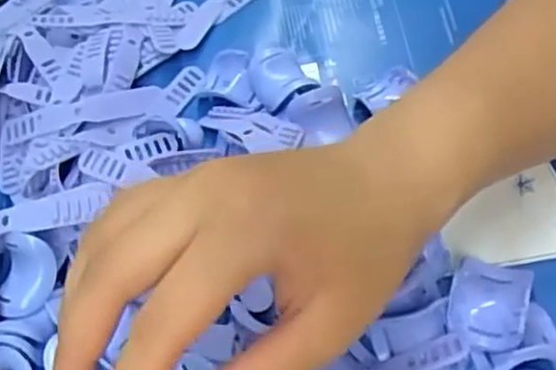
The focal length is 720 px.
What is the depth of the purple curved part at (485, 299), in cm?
30.3
